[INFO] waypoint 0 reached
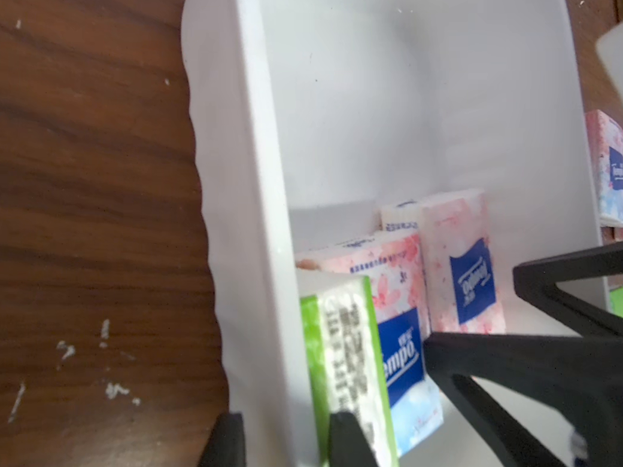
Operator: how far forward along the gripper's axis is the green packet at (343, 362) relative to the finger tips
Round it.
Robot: 1 cm
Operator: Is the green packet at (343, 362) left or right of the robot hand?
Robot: Right
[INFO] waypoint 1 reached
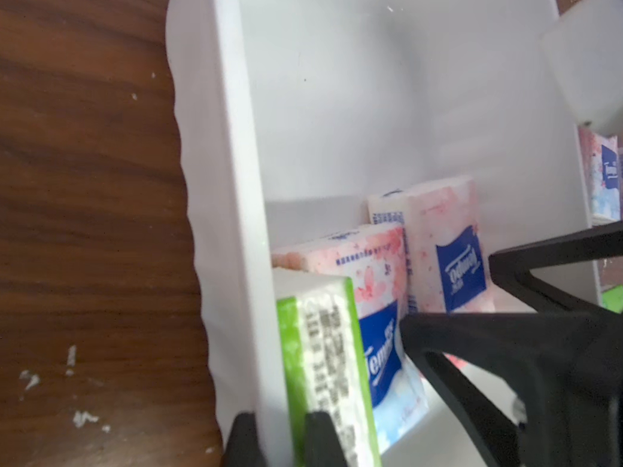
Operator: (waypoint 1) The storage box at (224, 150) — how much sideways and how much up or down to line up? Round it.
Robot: Left: 1 cm, up: 6 cm
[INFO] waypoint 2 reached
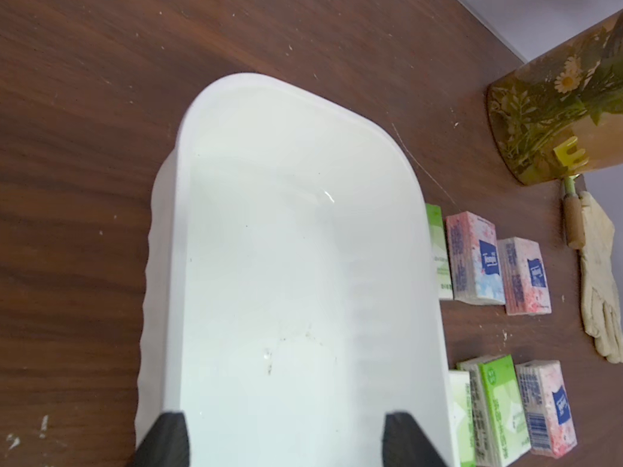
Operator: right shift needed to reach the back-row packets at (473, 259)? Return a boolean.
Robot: True
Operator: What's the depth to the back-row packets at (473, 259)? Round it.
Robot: 35 cm
